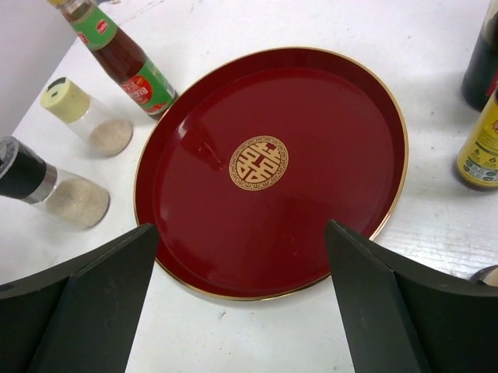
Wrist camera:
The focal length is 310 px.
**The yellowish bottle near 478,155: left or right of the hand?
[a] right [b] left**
a

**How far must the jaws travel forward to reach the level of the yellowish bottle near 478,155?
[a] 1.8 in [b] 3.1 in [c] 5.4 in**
b

